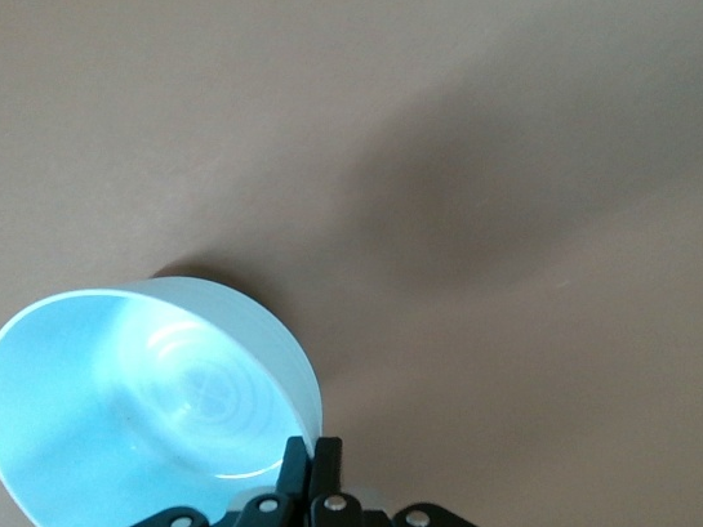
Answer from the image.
Calculate the distance from pixel (421, 174) to pixel (16, 352). Answer in centimetres. Leave out the unit.
22.0

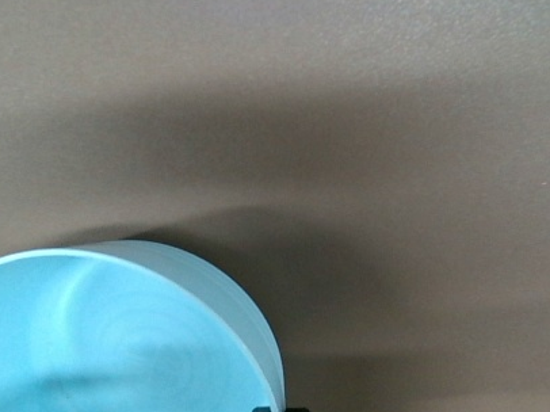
Calculate the distance from pixel (545, 72) to pixel (172, 4). Answer in centimetres. Leave out the unit.
11.4

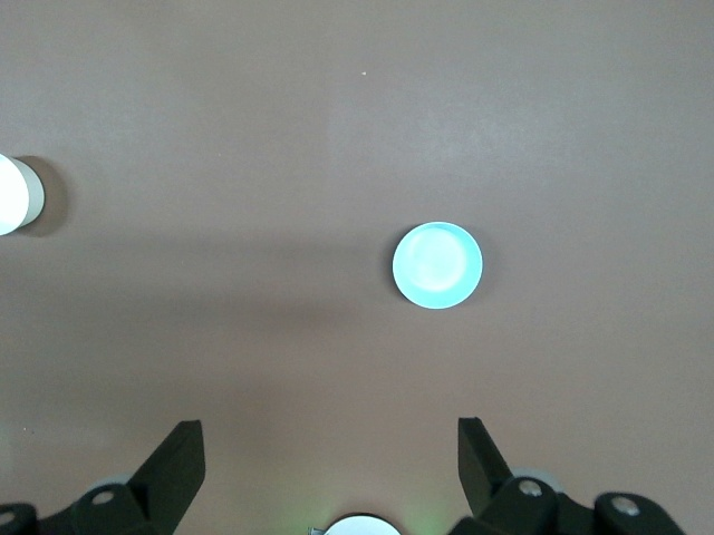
Calculate the distance from pixel (219, 472) to pixel (681, 466). Answer in centimetres. Leave out the unit.
74.4

